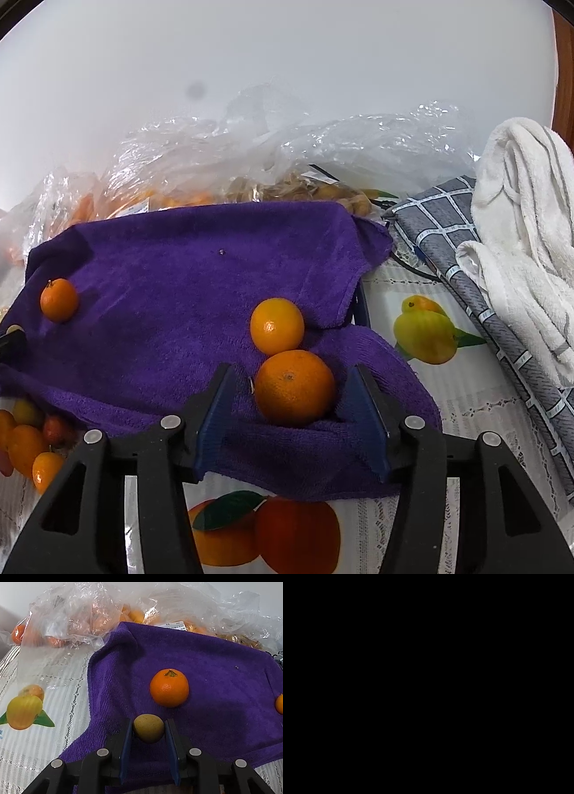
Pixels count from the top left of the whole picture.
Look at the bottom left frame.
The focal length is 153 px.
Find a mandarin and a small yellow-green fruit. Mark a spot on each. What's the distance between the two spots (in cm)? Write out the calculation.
Mandarin: pixel (169, 688), depth ~ 15.0 cm
Small yellow-green fruit: pixel (148, 727), depth ~ 10.8 cm
Gap across the image ~ 3.4 cm
Depth gap = 15.0 - 10.8 = 4.2 cm
Straight-line distance = sqrt(gap across the image**2 + depth gap**2) = sqrt(3.4**2 + 4.2**2) = 5.4 cm
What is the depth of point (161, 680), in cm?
15.3
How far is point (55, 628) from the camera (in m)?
0.196
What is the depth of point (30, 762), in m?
0.101
